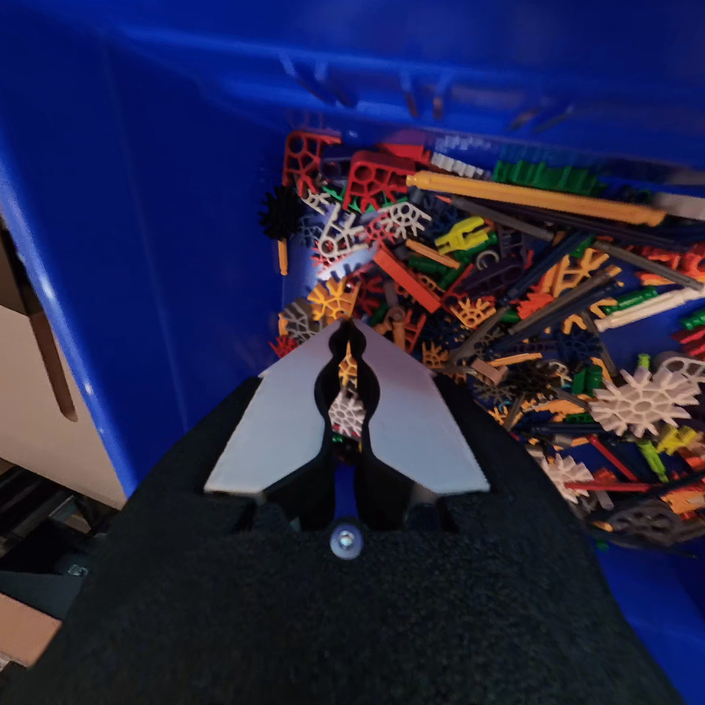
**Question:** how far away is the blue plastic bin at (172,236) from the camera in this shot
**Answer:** 9.1 centimetres

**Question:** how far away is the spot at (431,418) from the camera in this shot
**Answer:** 8.0 centimetres

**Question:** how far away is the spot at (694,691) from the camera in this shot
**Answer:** 13.9 centimetres

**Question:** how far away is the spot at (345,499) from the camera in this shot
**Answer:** 19.1 centimetres

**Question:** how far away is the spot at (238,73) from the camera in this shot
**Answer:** 7.1 centimetres

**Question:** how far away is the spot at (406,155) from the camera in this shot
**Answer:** 10.7 centimetres

